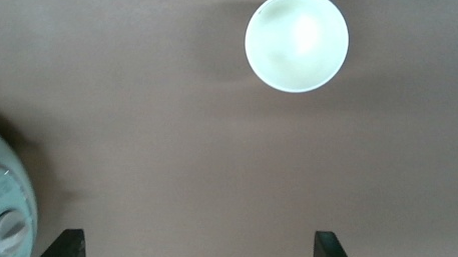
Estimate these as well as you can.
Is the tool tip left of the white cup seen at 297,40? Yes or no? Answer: yes
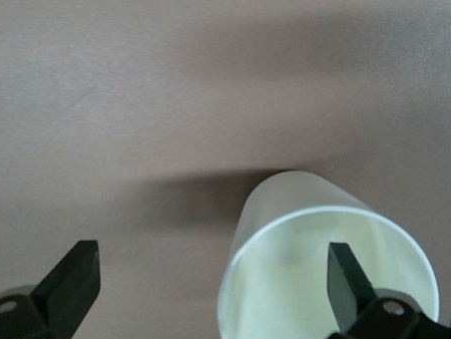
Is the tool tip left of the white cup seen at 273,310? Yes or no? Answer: yes
